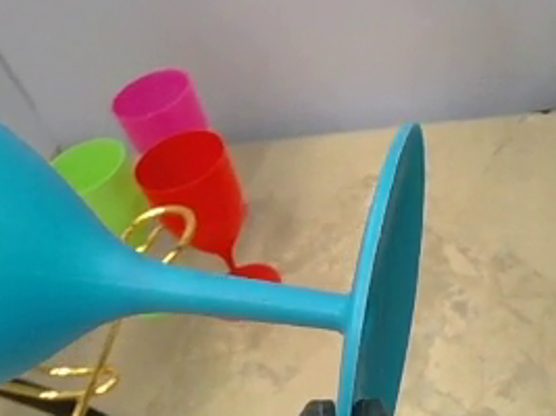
If I'm looking through this camera, how far away is the surface at column 434, row 119?
0.959m
Given the surface at column 269, row 242 and the surface at column 217, row 392, return the one closer to the camera.
the surface at column 217, row 392
Is the surface at column 461, row 219 further back in the scene than the surface at column 61, row 331? (yes/no)
yes
Compute the depth of the surface at column 211, row 225 in camera coordinates.
0.724m
